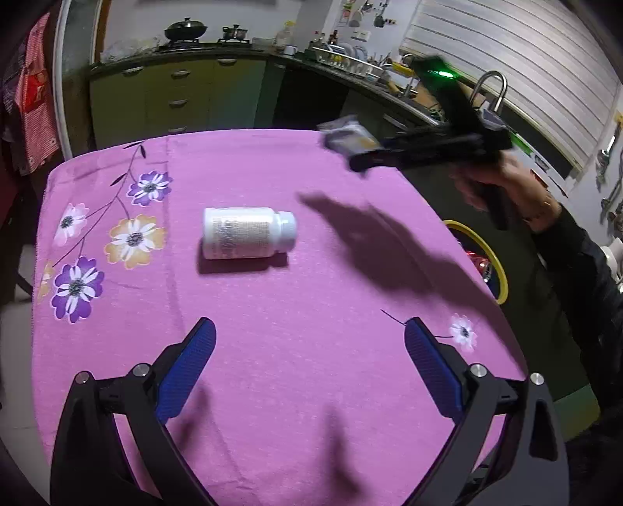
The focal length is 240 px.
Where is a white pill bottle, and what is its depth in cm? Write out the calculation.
Position in the image: (247, 232)
Endpoints: (202, 234), (297, 232)
Apparent size = sqrt((297 - 202)**2 + (234 - 232)**2) = 95 px
Real size ~ 8.4 cm
Depth = focal length * real size / apparent size = 240 * 8.4 / 95 = 21.2 cm
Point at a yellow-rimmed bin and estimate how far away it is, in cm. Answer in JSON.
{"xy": [489, 253], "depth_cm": 48.7}
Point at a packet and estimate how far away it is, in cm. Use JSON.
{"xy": [347, 134], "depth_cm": 24.5}
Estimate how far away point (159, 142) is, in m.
0.283
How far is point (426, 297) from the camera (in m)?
0.258
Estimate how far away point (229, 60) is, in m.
1.157
